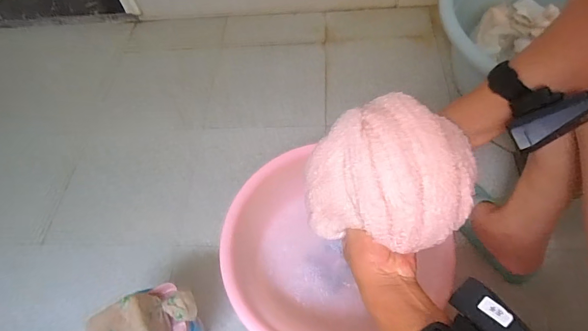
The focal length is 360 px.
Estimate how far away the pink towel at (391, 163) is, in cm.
37.2
